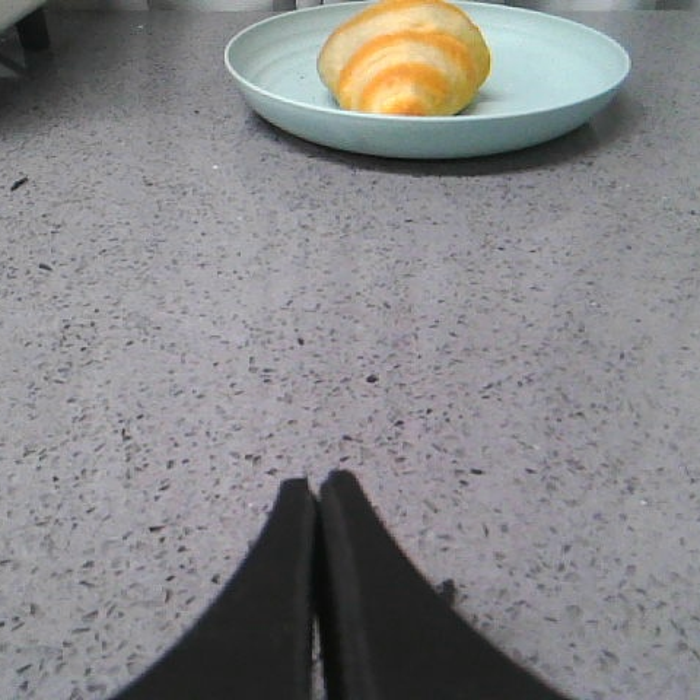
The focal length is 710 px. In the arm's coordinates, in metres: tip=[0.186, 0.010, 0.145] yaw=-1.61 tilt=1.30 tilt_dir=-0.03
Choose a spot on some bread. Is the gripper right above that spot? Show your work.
Bread: pixel (404, 56)
Where the gripper would land: (333, 664)
Error right in the picture ≈ 0.041 m
Error up in the picture ≈ 0.259 m
Picture right, in the arm's axes = (cos(yaw), sin(yaw)) = (cos(-1.61), sin(-1.61)) = (-0.039, -0.999)
Picture up, in the arm's axes = (-sin(yaw), cos(yaw)) = (0.999, -0.039)
Move = error right × picture right + error up × picture up = 0.041 × (-0.039, -0.999) + 0.259 × (0.999, -0.039) = (0.257, -0.051) m
New position = tip + move = (0.186, 0.010) + (0.257, -0.051) = (0.443, -0.041) m
Distance to move = √(0.257² + (-0.051)²) = 0.262 m
Lined up (within 0.02 m)? 0.262 ≥ 0.02, so no
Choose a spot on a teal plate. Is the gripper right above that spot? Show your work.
Teal plate: pixel (549, 80)
Where the gripper would land: (333, 664)
Error right in the picture ≈ 0.126 m
Error up in the picture ≈ 0.315 m
Picture right, in the arm's axes = (cos(yaw), sin(yaw)) = (cos(-1.61), sin(-1.61)) = (-0.039, -0.999)
Picture up, in the arm's axes = (-sin(yaw), cos(yaw)) = (0.999, -0.039)
Move = error right × picture right + error up × picture up = 0.126 × (-0.039, -0.999) + 0.315 × (0.999, -0.039) = (0.310, -0.138) m
New position = tip + move = (0.186, 0.010) + (0.310, -0.138) = (0.496, -0.128) m
Distance to move = √(0.310² + (-0.138)²) = 0.339 m
Lined up (within 0.02 m)? 0.339 ≥ 0.02, so no
